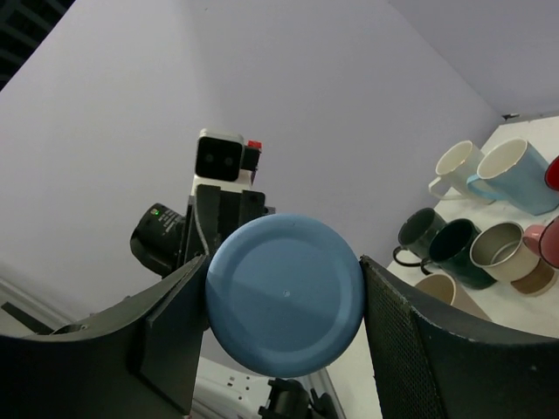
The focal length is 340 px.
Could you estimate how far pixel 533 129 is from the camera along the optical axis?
2.291 feet

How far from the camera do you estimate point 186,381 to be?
111mm

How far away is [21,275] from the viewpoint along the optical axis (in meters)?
0.774

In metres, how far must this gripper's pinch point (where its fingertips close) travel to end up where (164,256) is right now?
0.222

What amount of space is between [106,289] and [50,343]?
0.859m

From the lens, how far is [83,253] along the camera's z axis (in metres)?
0.784

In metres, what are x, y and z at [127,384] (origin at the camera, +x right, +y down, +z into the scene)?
(-0.034, 0.037, 0.073)

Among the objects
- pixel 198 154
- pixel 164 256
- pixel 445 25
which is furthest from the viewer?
pixel 445 25

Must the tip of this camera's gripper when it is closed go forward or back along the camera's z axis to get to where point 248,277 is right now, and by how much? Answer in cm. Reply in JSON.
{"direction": "back", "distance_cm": 2.0}

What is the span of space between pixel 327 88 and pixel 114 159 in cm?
51.0

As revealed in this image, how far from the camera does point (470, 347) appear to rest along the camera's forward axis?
0.053 meters

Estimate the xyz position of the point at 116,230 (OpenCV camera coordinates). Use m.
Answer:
(-0.390, 0.035, 0.785)

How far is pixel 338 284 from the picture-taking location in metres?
0.128

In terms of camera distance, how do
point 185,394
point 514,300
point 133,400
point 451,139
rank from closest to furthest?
1. point 133,400
2. point 185,394
3. point 514,300
4. point 451,139

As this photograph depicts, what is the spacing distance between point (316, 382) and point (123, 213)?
1.885ft

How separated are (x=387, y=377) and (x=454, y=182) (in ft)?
2.047

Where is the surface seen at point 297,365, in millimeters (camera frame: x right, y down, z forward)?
(4, 53, 121)

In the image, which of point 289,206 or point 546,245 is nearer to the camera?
point 546,245

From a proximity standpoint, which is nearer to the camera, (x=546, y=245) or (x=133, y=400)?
(x=133, y=400)

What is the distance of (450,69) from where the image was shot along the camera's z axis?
0.821 meters

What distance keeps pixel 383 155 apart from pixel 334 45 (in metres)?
0.280

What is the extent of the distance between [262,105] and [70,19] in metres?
0.438

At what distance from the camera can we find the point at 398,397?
90 mm

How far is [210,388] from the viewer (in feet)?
1.783

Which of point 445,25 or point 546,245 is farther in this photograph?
point 445,25

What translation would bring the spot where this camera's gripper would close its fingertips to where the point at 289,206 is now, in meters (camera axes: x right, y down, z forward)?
(0.009, -0.038, 0.674)

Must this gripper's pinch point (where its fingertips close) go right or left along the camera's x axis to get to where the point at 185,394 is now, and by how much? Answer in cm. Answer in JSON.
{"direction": "left", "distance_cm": 3.1}
